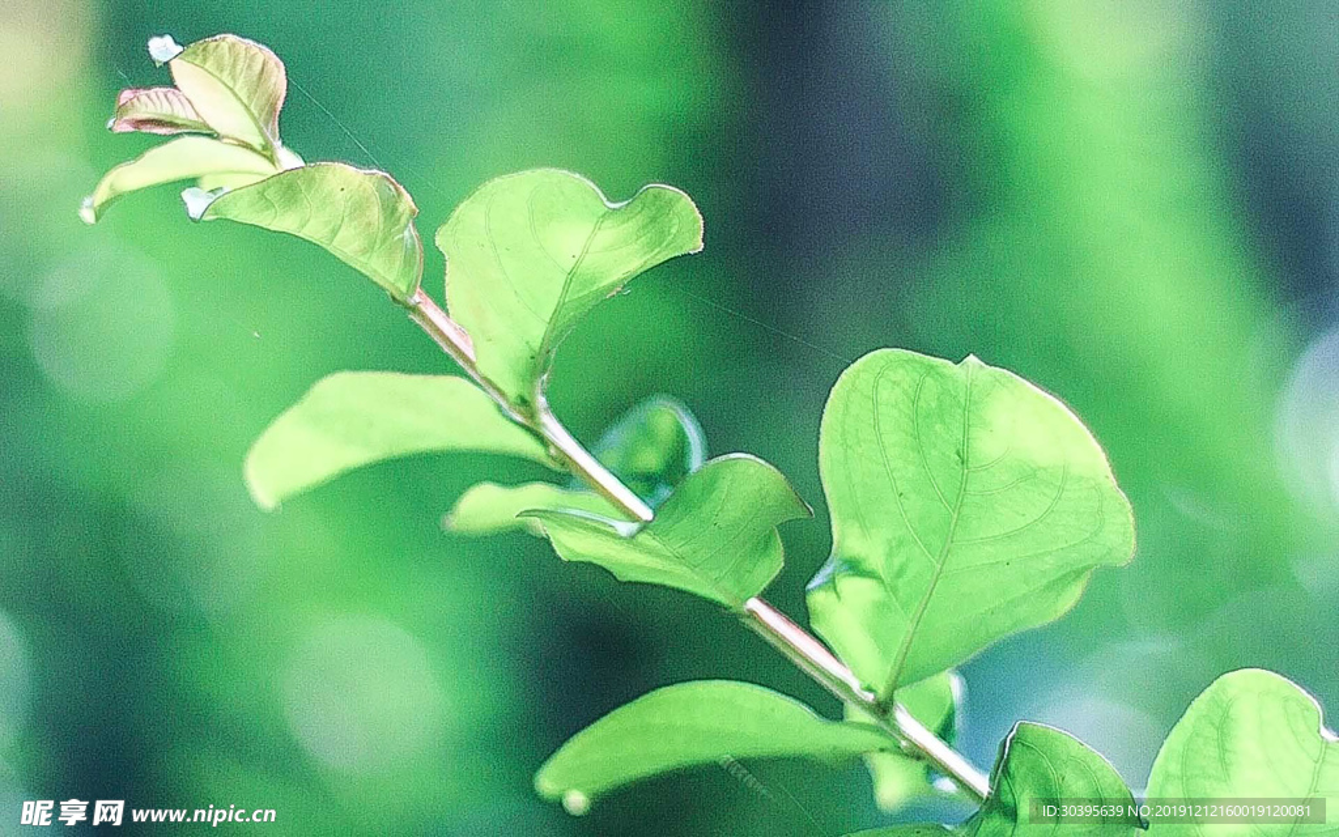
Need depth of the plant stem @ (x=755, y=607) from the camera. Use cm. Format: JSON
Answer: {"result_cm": 16.1}
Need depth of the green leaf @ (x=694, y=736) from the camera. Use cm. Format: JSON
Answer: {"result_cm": 16.4}
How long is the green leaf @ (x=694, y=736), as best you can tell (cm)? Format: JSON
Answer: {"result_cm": 3.6}
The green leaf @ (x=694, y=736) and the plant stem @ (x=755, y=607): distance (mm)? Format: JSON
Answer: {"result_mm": 15}
